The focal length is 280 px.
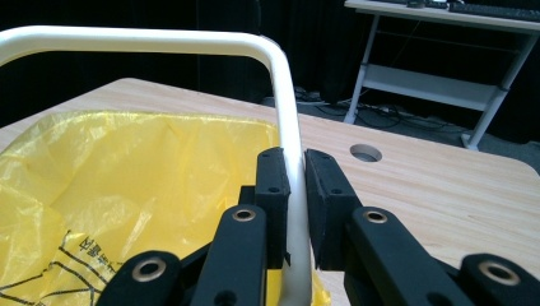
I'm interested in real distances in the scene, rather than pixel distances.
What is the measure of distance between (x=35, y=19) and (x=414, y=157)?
4.389ft

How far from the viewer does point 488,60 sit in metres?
1.532

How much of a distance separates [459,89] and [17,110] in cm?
213.0

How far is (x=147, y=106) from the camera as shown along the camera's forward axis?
0.516 m

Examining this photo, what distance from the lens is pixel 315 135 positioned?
0.469 meters

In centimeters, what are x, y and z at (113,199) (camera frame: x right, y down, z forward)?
(-11.5, 3.4, 20.3)

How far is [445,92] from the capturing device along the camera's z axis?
1.619m

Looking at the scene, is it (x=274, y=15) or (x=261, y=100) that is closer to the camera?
(x=274, y=15)

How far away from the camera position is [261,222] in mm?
66

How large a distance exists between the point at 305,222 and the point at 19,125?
0.551 metres

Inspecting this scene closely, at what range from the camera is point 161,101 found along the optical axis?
539mm

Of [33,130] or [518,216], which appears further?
[518,216]

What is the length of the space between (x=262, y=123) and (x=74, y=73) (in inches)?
53.02

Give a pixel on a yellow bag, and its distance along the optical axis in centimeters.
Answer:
[126,172], 20.4 centimeters

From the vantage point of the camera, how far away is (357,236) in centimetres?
6.5

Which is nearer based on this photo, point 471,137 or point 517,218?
point 517,218

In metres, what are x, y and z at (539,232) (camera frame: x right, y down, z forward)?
(0.313, 0.093, 0.319)

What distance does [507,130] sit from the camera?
173.5 cm
